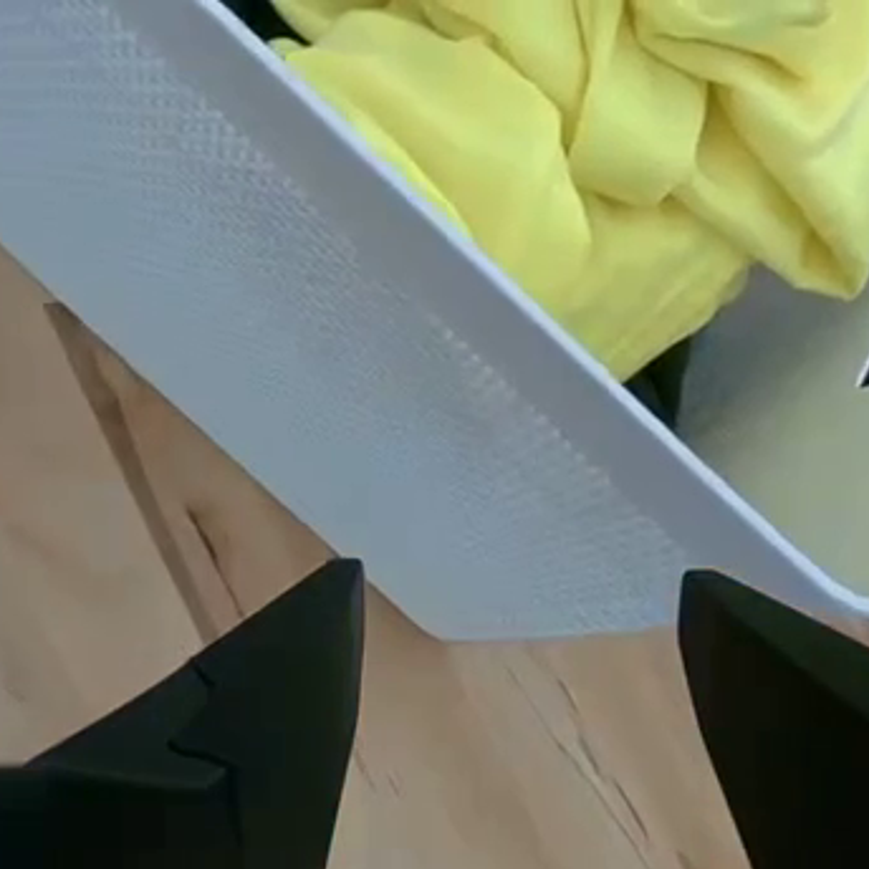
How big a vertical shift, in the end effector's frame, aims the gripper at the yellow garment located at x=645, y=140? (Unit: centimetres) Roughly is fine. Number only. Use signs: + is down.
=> -6
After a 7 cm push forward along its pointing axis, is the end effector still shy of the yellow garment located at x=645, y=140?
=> yes
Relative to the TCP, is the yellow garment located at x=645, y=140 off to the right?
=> yes
